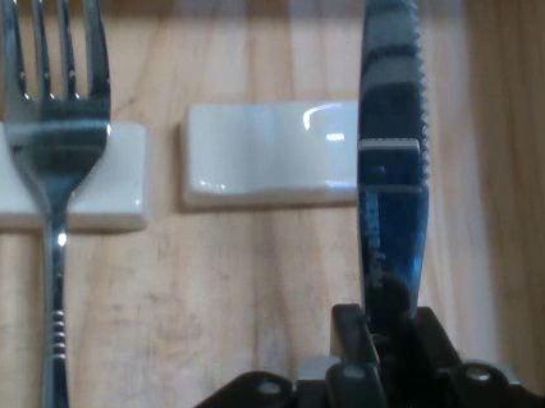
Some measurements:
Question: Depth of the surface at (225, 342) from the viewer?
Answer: Roughly 251 mm.

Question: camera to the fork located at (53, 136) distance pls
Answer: 237 mm or so.

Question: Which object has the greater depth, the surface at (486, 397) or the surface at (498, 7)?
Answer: The surface at (498, 7) sits farther back.

